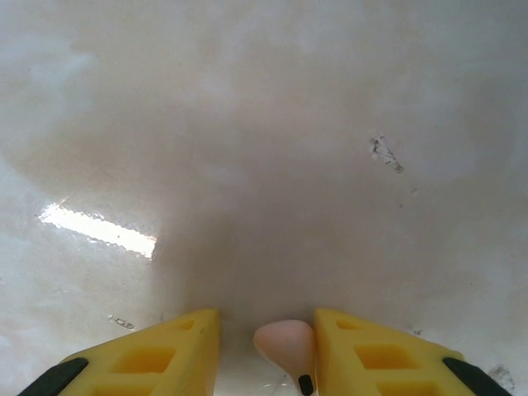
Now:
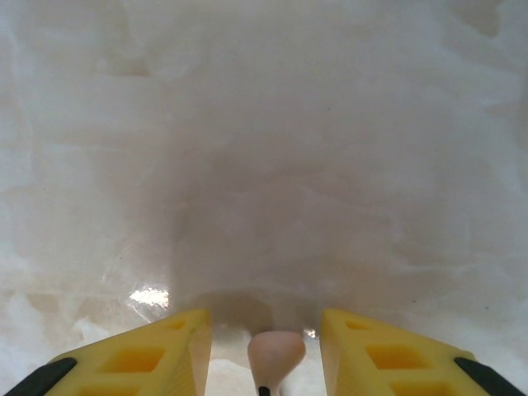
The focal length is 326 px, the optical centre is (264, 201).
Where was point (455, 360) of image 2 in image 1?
on the gripper
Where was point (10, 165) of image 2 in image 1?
out of view
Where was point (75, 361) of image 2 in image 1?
on the gripper
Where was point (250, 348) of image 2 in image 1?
moved
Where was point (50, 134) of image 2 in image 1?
out of view
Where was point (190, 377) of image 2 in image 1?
on the gripper
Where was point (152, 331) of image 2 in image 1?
on the gripper
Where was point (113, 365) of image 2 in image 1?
on the gripper
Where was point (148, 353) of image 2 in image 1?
on the gripper
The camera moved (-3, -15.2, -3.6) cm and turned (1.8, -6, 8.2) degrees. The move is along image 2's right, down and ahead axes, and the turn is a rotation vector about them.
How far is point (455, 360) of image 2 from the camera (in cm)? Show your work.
Match in image 1: it moves with the camera, so can't triangulate
Depth: about 6.2 cm
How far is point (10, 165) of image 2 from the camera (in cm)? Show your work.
Match in image 1: out of view, so can't triangulate
Depth: about 9.1 cm
